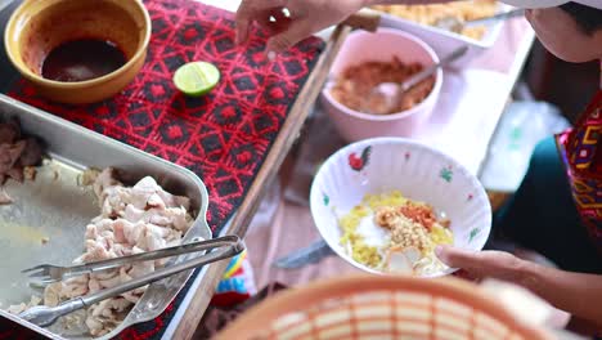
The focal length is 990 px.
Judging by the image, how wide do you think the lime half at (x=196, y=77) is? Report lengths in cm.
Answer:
4.6 cm, roughly.
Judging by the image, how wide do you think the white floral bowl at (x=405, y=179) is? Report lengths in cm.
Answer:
18.4 cm, roughly.
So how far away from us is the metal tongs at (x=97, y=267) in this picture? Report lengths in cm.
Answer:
It's about 84.3 cm away.
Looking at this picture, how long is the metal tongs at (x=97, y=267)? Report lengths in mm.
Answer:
Best guess, 197 mm.
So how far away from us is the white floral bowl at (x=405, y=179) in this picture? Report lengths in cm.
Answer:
It's roughly 105.8 cm from the lens.
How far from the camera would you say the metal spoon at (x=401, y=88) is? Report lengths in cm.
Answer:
Looks like 114.6 cm.
